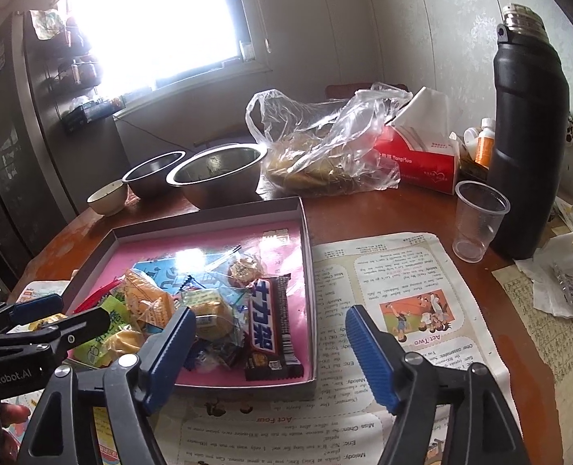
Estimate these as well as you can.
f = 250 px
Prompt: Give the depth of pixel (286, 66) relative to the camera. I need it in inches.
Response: Around 42.3 inches.

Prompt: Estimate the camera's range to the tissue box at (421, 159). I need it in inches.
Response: Around 13.3 inches.

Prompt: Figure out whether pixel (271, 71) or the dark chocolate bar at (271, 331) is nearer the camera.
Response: The dark chocolate bar at (271, 331).

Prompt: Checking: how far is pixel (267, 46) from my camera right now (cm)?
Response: Around 99.0 centimetres.

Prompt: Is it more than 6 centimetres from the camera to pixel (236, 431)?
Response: Yes.

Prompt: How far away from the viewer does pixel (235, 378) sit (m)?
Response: Around 0.157 metres.

